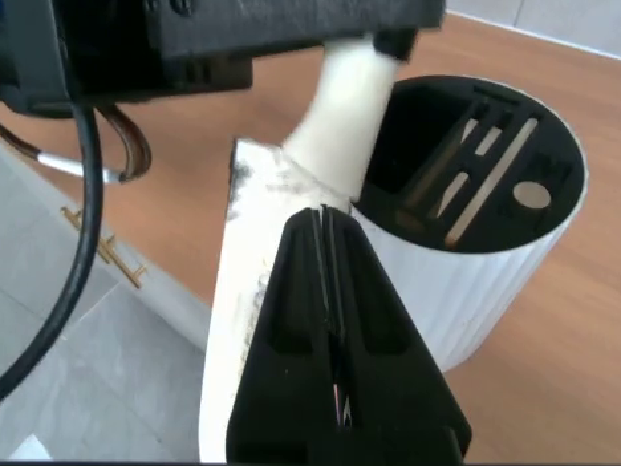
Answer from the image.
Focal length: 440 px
Can you tell how far the surface at (137, 341) is from the camera (cm)? No need to be exact.

Roughly 134 cm.

So how far away from us is the surface at (515, 187) in this picture (cm)? No need to be exact.

Roughly 26 cm from the viewpoint.

How far apart are the surface at (174, 355) and the surface at (576, 186) in real space, point to point (cm)? No need to be exact.

I get 125 cm.

Out of the surface at (214, 170) and the surface at (583, 341), which is closer in?

I'd say the surface at (583, 341).

Looking at this photo, what's the depth of the surface at (576, 186) (cm)? No need to be exact.

Maybe 25 cm.

